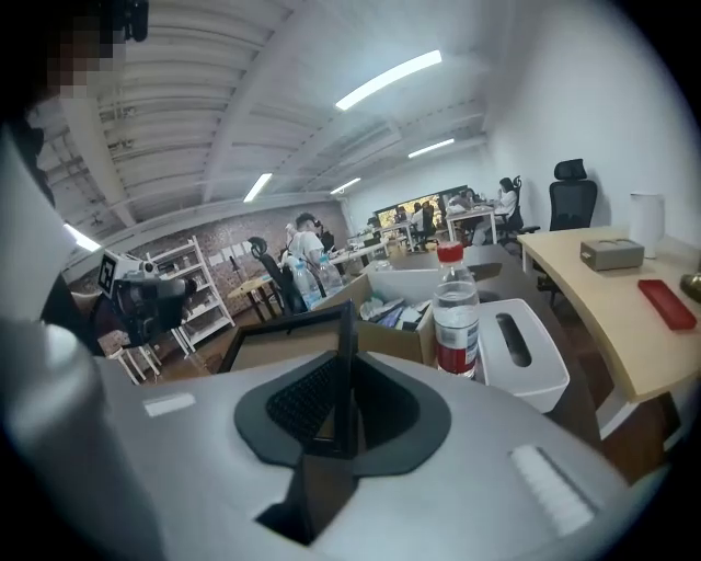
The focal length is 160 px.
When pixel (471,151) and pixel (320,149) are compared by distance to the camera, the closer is pixel (320,149).
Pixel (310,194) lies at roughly 5.01 metres from the camera.
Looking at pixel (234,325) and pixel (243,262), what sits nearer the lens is pixel (234,325).
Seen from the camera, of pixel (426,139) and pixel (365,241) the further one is pixel (426,139).
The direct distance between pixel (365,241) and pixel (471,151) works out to 4.35 metres.
